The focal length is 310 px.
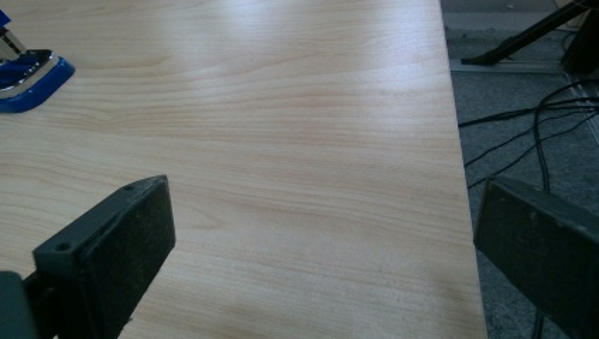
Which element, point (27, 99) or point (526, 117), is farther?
point (526, 117)

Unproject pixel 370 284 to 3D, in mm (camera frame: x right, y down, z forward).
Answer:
(26, 42, 111)

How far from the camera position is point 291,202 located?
5.41 inches

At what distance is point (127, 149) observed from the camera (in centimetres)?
17.4

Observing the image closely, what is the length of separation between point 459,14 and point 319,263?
5.853 ft

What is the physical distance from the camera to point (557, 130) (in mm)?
990

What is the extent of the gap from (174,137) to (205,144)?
0.022m

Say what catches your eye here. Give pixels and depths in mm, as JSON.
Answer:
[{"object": "stapler", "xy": [31, 75], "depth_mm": 216}]

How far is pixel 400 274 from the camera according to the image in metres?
0.112

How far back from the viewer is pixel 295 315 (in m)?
0.108

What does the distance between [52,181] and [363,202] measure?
0.538 ft

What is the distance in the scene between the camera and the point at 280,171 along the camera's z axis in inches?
5.90

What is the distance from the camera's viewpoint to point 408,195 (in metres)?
0.132

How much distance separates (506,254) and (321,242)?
0.210 feet

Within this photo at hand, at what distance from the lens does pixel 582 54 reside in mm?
1068

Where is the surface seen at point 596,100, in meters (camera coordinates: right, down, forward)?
(1.006, -0.230, 1.033)
